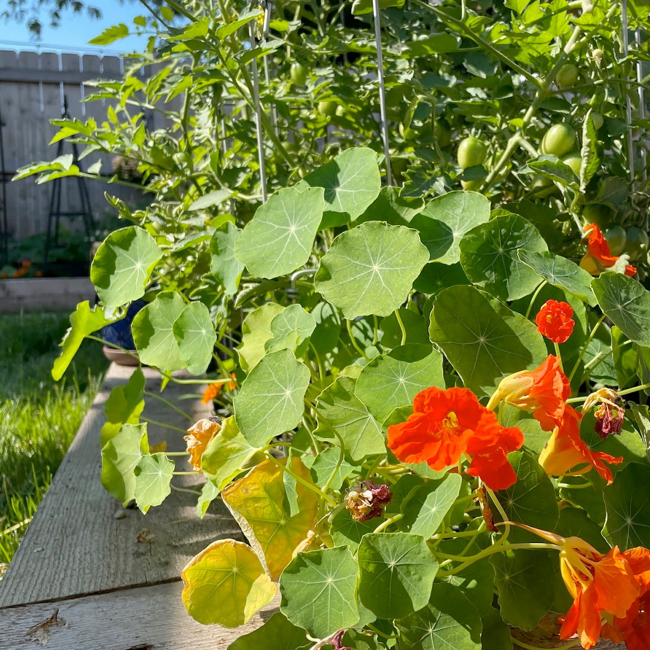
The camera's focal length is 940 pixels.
What's the as-the-crow-flies distance from the yellow-orange flower at (201, 439) to the yellowing nasturtium leaf at (272, 512)? Answer in a sentence.
Answer:
distance from the yellow-orange flower at (201, 439) to the yellowing nasturtium leaf at (272, 512) is roughly 10.7 cm
Distance, the black metal plant trellis at (57, 203) to the green leaf with radiating veins at (483, 338)? Answer in a sentence.
Answer:
The Euclidean distance from the black metal plant trellis at (57, 203) to the green leaf with radiating veins at (483, 338) measures 403.7 cm.
Of the two, the yellowing nasturtium leaf at (272, 512) and the spot at pixel (476, 436), which is closest to the camera? Answer in a sentence.
Answer:
Comparing the yellowing nasturtium leaf at (272, 512) with the spot at pixel (476, 436), the nearer to the camera is the spot at pixel (476, 436).
What depth does the camera see the black metal plant trellis at (57, 203) at? Answer in a sentence.
Answer:
In camera coordinates, the black metal plant trellis at (57, 203) has a depth of 440.8 cm.
Find the depth of the yellow-orange flower at (201, 439). Answer in a sentence.
Answer:
From where the picture was taken, the yellow-orange flower at (201, 439) is about 76.4 cm away.
Tell me how far into the scene the orange nasturtium flower at (455, 435) sits, measured from the camera. Answer in a sentence.
Answer:
The orange nasturtium flower at (455, 435) is at a depth of 56.6 cm.
